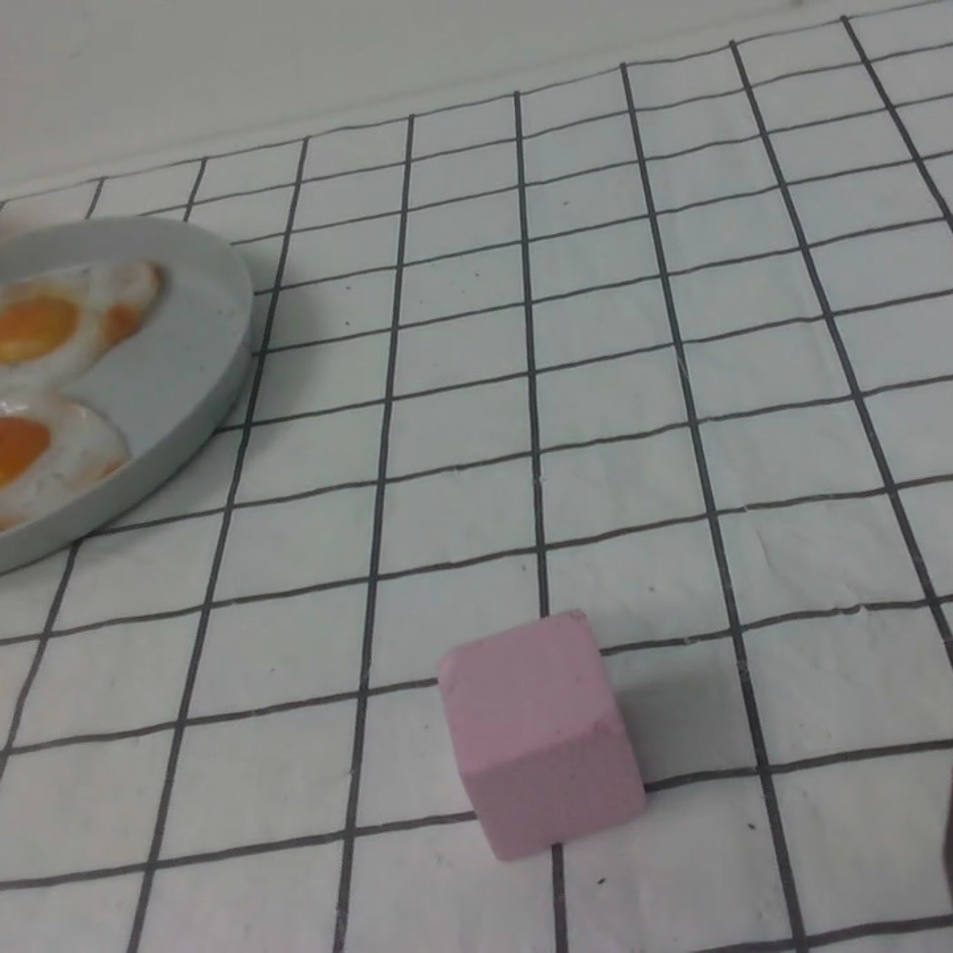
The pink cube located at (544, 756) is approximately 0.034m in width.
